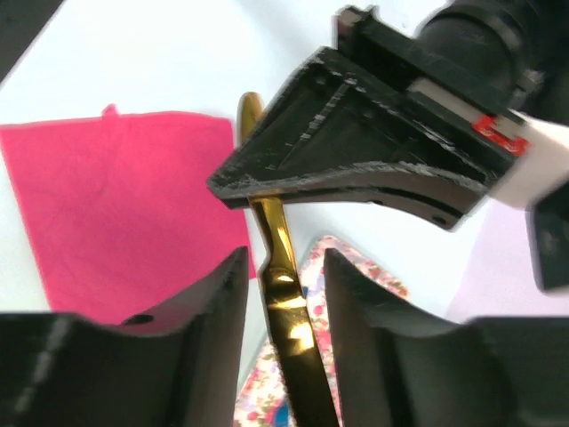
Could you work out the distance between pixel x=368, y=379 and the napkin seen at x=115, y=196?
approx. 31.1 cm
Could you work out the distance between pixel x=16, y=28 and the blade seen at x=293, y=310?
approx. 32.7 cm
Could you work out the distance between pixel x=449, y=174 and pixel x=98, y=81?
approx. 31.4 cm
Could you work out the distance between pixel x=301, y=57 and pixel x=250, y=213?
approx. 20.1 cm
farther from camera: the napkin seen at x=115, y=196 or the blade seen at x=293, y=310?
the napkin
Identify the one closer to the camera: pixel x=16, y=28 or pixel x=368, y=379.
pixel x=368, y=379
